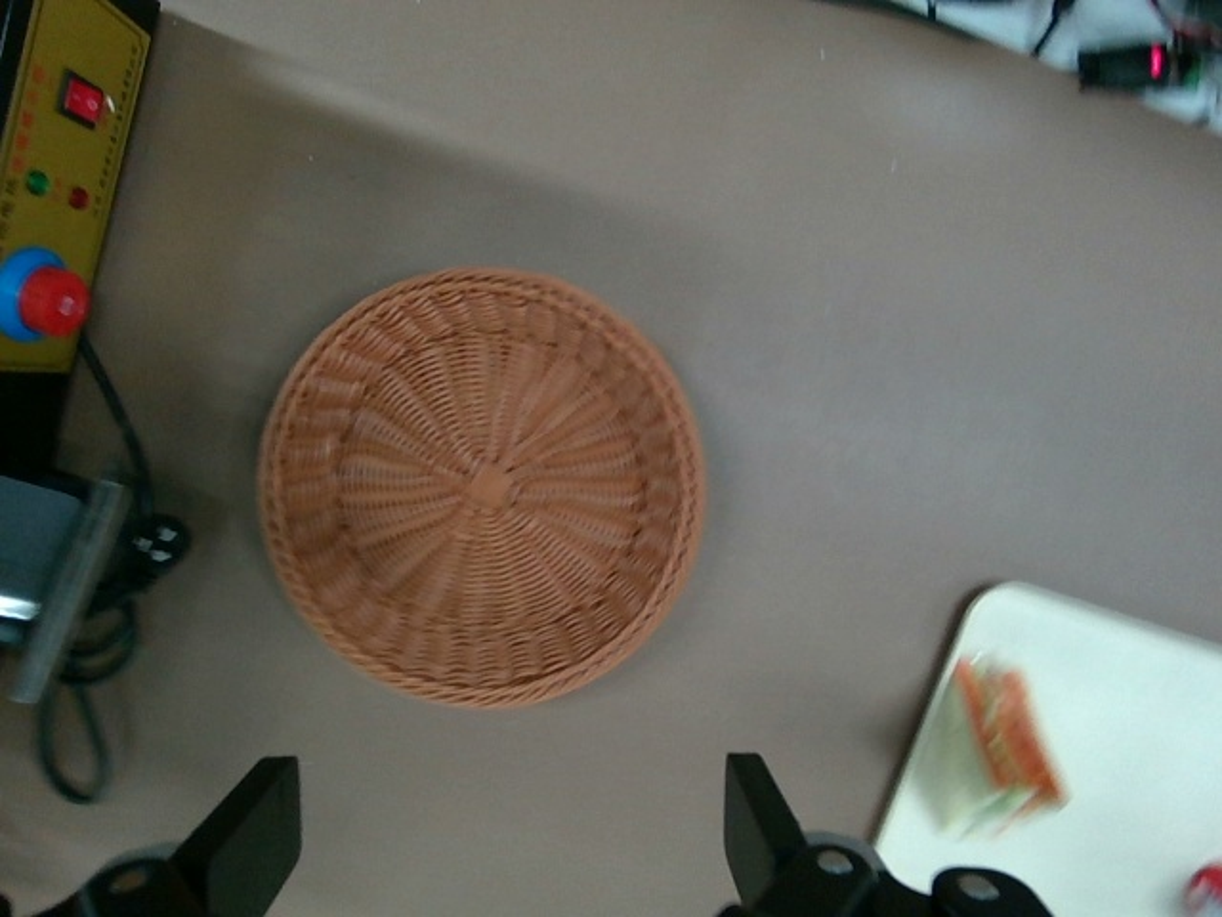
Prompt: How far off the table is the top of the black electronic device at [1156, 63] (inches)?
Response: 1.1 inches

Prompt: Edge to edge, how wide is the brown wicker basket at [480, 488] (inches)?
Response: 11.4 inches

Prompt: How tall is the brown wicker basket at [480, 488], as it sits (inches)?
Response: 2.1 inches

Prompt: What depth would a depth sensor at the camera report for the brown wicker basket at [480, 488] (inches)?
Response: 20.7 inches

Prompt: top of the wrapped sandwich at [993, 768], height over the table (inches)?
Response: 4.1 inches

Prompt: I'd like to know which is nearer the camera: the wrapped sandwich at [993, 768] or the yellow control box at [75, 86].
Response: The yellow control box

